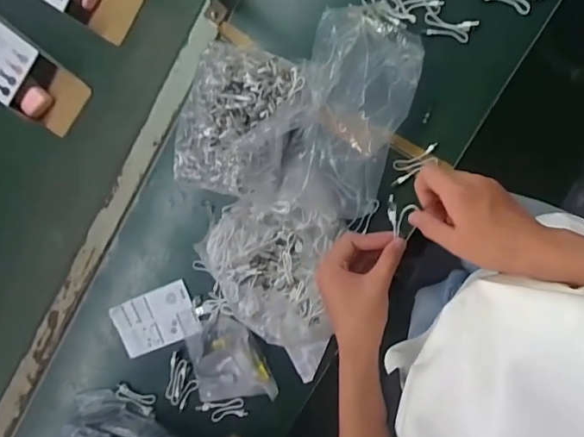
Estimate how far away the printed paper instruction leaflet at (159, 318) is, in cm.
79.3
